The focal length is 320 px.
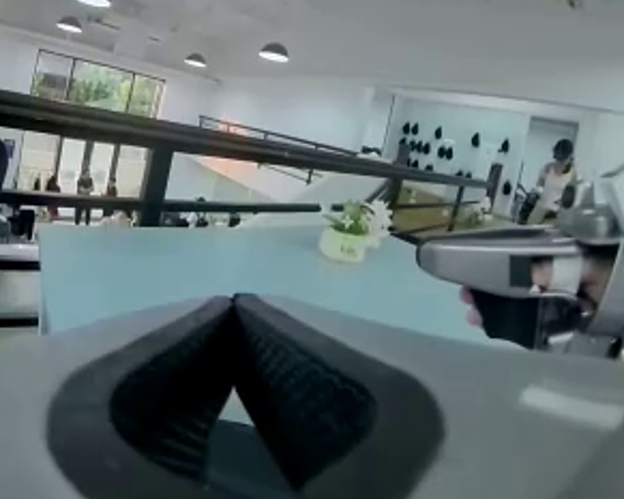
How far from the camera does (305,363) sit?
9.0 centimetres

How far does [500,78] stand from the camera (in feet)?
13.640

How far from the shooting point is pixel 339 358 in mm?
85

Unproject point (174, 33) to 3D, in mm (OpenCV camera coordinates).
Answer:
(-2785, -4428, 5233)

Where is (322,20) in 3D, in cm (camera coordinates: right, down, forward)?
(36.7, -402.2, 484.5)

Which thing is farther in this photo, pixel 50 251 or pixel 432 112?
pixel 432 112

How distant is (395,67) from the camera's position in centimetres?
473.0

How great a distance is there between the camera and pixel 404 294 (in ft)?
2.629

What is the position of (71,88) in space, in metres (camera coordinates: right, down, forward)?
(-4.454, -2.759, 4.389)

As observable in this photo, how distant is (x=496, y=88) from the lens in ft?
13.916

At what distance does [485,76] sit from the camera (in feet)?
13.901

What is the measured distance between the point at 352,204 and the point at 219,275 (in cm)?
40.3

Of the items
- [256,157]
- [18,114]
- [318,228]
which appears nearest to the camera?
[18,114]

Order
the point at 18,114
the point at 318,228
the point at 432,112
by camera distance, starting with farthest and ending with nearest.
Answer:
the point at 432,112, the point at 318,228, the point at 18,114

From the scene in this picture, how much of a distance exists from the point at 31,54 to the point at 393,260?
682.7 centimetres

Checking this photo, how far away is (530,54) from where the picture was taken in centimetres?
383.6

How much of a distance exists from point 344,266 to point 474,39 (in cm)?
503.0

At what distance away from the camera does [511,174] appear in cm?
555.9

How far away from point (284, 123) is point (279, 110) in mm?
279

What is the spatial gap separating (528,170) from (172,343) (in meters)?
6.865

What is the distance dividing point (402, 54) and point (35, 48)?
6.728 metres

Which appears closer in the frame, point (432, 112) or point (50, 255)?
point (50, 255)

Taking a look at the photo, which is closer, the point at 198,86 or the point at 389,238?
the point at 389,238
